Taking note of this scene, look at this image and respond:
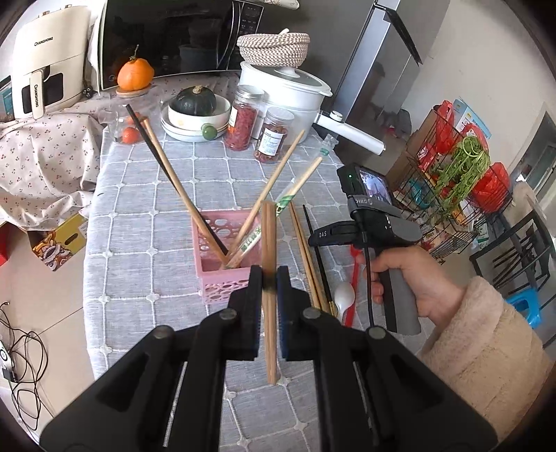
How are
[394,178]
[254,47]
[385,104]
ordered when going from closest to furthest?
[254,47], [385,104], [394,178]

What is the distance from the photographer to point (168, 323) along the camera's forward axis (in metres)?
0.219

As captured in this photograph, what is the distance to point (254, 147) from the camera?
49.4cm

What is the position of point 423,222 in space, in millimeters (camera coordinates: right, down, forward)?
(459, 9, 511)

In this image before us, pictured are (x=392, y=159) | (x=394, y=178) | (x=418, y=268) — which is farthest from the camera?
(x=392, y=159)

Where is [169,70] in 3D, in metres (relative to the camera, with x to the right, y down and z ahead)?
(-0.257, -0.385, 0.411)

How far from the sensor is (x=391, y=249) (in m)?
0.201

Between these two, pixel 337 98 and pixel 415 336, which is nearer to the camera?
pixel 415 336

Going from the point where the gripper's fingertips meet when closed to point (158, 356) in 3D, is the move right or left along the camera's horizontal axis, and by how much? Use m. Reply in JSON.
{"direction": "left", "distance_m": 0.035}

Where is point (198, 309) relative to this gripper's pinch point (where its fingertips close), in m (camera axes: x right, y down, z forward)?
(-0.089, 0.080, 0.113)

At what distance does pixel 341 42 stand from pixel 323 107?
0.814 ft

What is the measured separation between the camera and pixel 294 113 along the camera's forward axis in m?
0.438

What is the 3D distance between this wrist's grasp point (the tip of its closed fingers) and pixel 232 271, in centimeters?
6.7

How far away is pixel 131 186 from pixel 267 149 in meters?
0.282

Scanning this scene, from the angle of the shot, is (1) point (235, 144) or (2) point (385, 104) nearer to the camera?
(1) point (235, 144)

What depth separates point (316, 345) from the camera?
0.065 metres

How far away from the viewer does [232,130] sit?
0.431 m

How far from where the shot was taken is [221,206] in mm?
358

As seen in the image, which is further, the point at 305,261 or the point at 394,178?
the point at 394,178

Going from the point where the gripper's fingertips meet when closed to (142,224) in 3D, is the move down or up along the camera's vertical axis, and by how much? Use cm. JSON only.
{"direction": "up", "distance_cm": 2.6}

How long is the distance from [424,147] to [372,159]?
0.919 meters

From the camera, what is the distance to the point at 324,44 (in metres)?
0.505

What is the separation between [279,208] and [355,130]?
0.417 meters

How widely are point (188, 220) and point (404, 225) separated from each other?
29.9cm

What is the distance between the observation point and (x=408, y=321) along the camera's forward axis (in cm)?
16.7

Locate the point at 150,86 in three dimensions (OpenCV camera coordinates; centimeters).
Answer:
(-25.5, -28.5, 34.3)

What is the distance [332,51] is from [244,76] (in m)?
0.341
